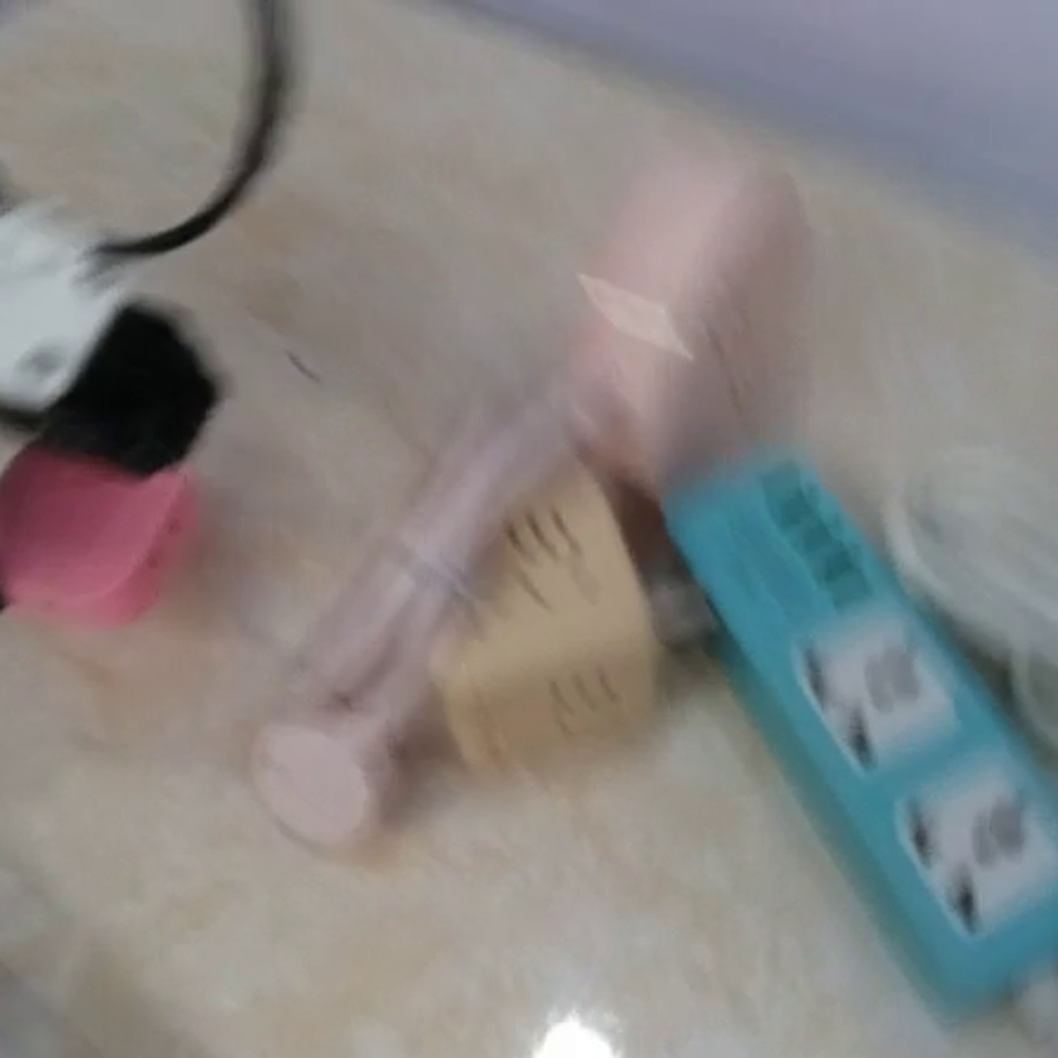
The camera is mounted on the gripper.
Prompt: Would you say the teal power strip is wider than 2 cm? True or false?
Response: True.

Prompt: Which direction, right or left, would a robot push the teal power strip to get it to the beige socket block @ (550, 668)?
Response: Left.

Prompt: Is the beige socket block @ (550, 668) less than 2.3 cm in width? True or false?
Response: False.

